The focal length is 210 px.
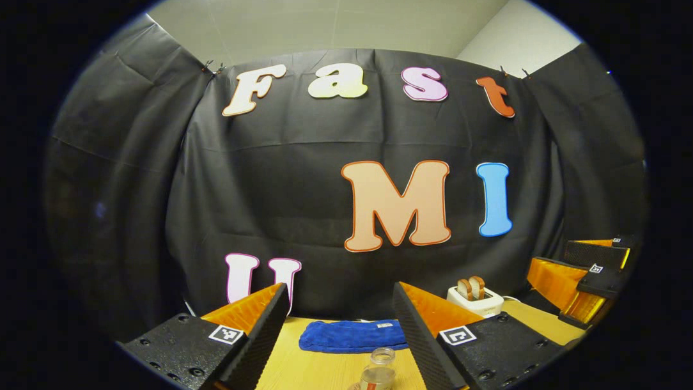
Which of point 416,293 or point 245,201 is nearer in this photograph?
point 416,293

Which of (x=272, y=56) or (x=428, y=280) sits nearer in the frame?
(x=428, y=280)

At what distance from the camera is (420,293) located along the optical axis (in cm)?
12.1

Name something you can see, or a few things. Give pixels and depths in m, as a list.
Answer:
- white toaster (491, 306): 0.345 m
- blue cloth (350, 336): 0.469 m

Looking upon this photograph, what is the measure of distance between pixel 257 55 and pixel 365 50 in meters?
0.776

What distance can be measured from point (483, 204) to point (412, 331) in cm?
68.5

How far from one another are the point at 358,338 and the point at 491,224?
611mm

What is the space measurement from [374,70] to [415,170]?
597 mm

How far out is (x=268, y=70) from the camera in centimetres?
84.7

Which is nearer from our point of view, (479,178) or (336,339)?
(336,339)

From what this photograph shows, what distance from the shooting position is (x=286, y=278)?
0.605 metres

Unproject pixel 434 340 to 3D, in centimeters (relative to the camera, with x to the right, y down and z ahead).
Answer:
(4.0, 7.4, 6.3)

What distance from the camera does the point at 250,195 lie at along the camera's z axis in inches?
25.94

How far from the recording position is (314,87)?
30.60 inches

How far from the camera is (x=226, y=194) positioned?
0.667m

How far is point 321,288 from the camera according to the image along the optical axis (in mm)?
617

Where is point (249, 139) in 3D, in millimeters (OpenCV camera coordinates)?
(-369, -243, 694)

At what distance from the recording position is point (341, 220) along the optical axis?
0.630m
